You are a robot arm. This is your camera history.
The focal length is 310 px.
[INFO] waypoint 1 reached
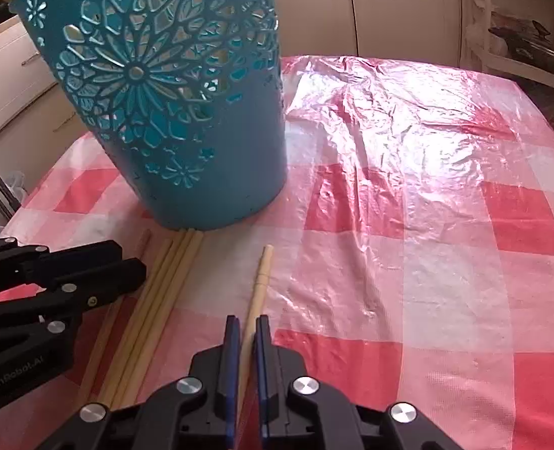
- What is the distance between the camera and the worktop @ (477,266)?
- 12.9 centimeters
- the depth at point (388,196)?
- 17.1 centimeters
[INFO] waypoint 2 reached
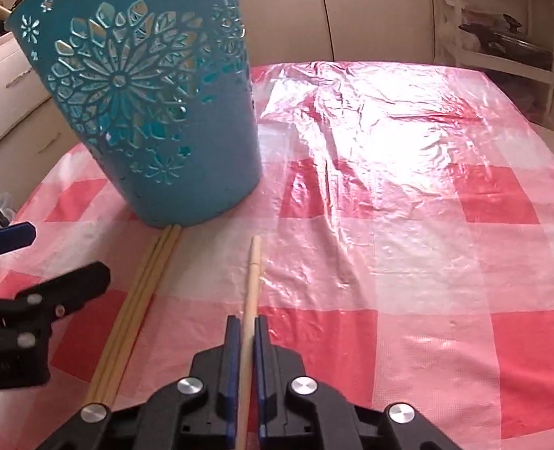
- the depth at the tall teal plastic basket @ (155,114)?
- 12.9 centimeters
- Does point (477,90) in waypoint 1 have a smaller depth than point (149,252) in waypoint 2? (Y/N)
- N
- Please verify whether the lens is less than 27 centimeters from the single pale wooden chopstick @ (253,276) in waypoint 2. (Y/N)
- Y
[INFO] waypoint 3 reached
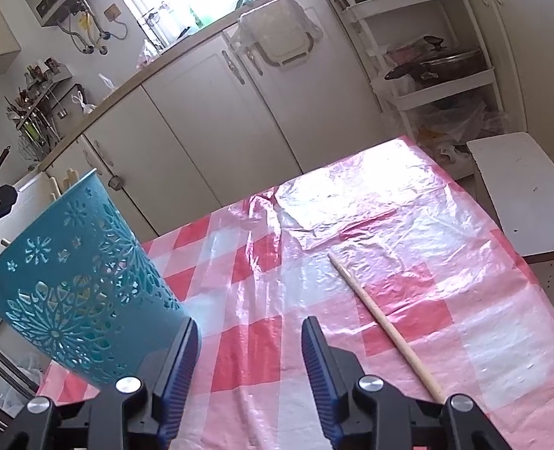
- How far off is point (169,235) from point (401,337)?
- 37.8 centimeters
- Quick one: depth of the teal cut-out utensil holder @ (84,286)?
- 15.1 centimeters
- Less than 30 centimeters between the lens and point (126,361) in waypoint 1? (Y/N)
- Y
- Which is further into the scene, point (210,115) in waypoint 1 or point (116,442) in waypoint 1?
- point (210,115) in waypoint 1
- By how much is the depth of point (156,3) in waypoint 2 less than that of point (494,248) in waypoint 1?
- 4.0 centimeters
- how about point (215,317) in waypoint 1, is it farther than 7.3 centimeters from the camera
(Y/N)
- Y
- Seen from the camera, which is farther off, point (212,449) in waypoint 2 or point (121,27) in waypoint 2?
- point (121,27) in waypoint 2
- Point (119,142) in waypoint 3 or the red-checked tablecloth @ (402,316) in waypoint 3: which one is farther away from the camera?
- point (119,142) in waypoint 3
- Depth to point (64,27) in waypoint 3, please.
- 123.1 centimeters
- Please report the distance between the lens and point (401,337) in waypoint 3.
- 15.7 centimeters
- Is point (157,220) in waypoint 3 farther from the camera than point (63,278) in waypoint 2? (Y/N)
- Y
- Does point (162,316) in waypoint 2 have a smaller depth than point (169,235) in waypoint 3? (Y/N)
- Y
